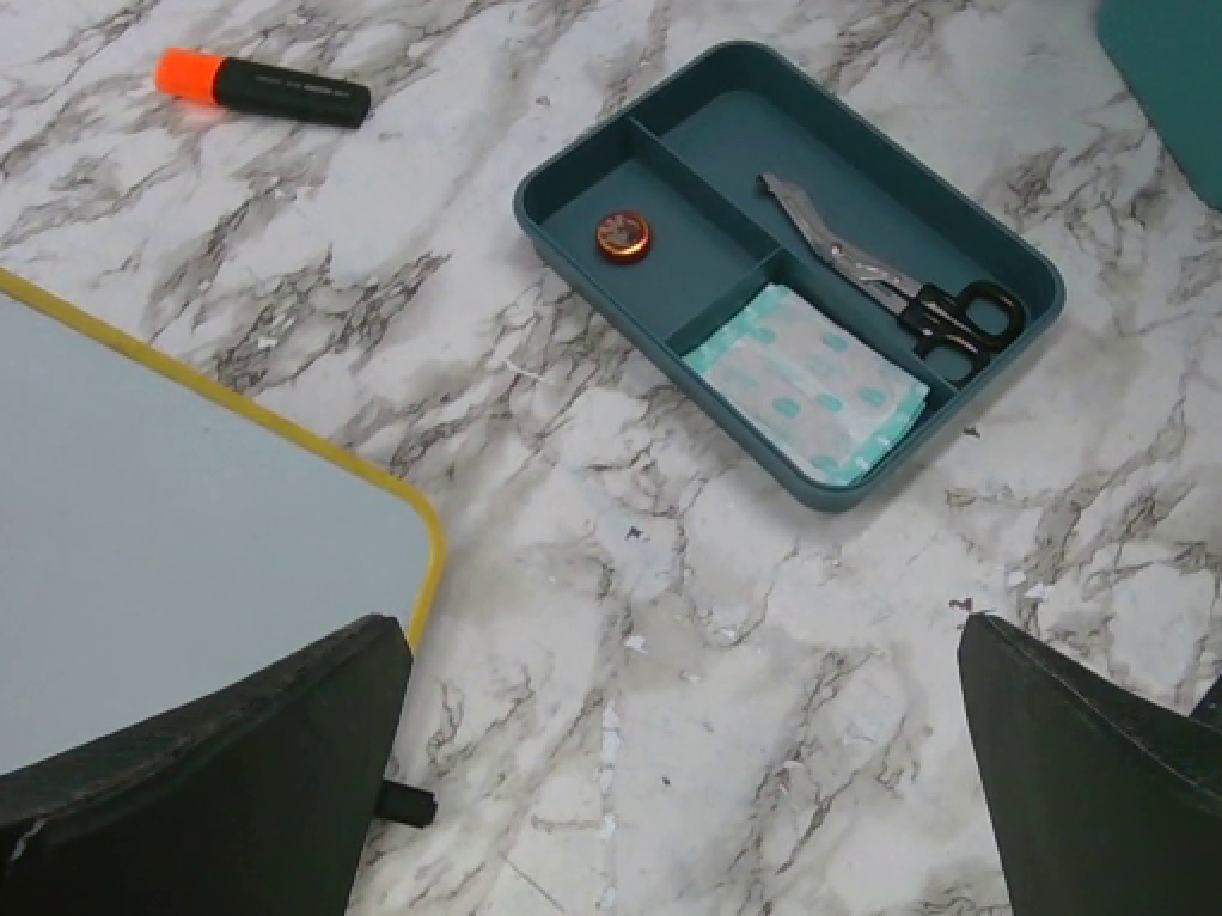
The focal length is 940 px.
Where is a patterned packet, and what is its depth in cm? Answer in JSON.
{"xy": [807, 383], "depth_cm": 41.0}
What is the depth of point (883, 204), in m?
0.453
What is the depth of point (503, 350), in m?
0.424
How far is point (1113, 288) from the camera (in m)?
0.438
